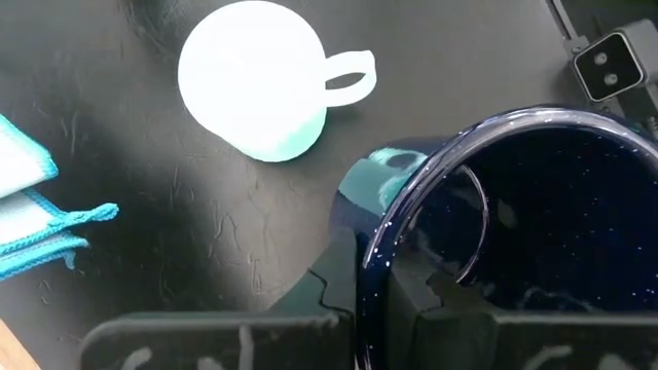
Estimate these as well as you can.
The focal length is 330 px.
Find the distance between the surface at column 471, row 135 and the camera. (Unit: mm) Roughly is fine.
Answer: approx. 86 millimetres
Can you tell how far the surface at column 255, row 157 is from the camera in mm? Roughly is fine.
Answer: approx. 274 millimetres
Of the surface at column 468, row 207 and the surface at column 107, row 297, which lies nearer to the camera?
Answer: the surface at column 468, row 207
